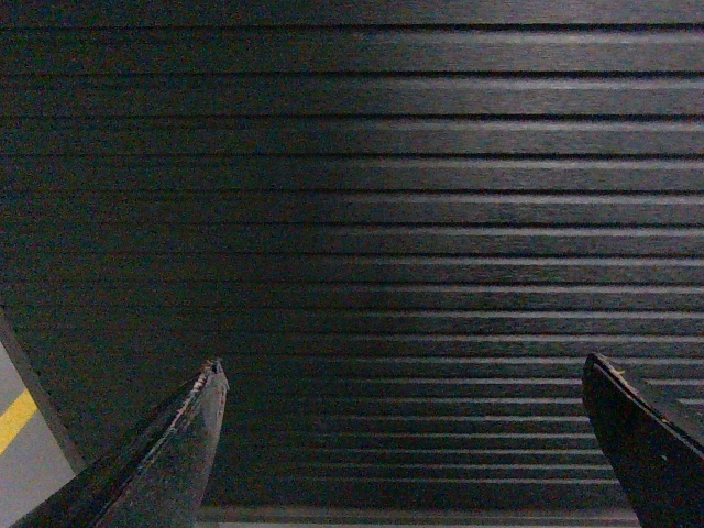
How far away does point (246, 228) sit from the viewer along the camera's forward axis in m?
0.294

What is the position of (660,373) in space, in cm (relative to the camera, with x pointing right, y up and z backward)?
(23.4, -7.9, -34.5)

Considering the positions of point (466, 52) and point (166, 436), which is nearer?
point (166, 436)

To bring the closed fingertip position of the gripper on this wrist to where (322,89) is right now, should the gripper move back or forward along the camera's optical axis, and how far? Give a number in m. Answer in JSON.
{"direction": "forward", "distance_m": 0.147}

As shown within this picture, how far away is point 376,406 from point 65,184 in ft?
0.927

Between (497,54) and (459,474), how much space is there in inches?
14.31

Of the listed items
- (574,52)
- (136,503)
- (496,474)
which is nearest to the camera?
(136,503)

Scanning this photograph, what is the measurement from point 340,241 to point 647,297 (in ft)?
0.729

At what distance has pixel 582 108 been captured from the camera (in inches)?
9.90

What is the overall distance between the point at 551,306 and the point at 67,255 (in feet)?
1.140

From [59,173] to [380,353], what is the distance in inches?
9.91

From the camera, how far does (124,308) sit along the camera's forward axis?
33.2 centimetres

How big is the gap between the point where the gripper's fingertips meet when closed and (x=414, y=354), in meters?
0.254

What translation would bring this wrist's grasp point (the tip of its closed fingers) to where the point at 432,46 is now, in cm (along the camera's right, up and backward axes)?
(2.9, 14.4, -13.5)

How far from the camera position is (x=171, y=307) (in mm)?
329

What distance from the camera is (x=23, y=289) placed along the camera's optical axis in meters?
0.326

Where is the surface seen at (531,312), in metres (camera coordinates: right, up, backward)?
(0.124, -0.029, -0.325)

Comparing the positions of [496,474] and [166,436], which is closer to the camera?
[166,436]

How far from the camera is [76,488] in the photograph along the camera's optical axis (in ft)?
0.211

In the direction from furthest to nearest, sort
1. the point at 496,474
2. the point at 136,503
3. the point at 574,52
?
1. the point at 496,474
2. the point at 574,52
3. the point at 136,503

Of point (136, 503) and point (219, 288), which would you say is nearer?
point (136, 503)

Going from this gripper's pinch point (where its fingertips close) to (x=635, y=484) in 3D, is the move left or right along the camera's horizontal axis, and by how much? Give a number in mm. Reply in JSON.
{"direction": "right", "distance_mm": 40}

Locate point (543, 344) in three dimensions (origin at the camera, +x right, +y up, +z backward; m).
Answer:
(0.139, -0.055, -0.339)

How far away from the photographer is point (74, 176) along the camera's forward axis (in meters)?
0.280

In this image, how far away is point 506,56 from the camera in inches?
9.39

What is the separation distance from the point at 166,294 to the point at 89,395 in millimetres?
140

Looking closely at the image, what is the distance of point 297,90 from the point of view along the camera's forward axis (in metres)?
0.249
